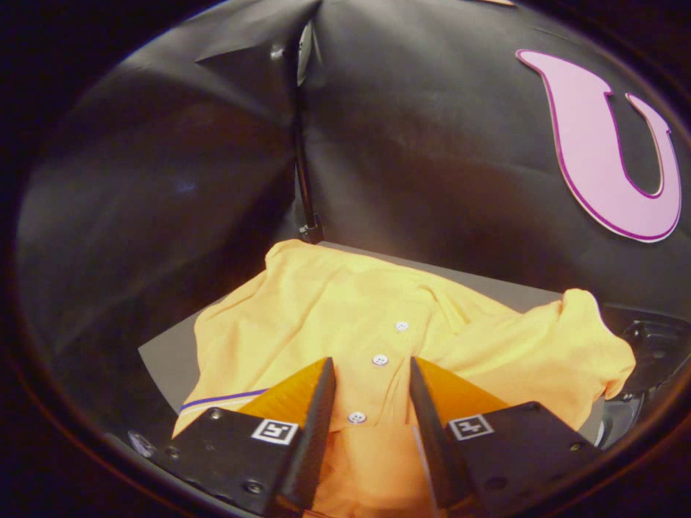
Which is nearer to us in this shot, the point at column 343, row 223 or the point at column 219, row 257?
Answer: The point at column 219, row 257, it seems.
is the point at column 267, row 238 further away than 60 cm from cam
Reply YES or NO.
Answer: NO.
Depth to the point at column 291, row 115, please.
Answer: I'd estimate 27.0 cm.
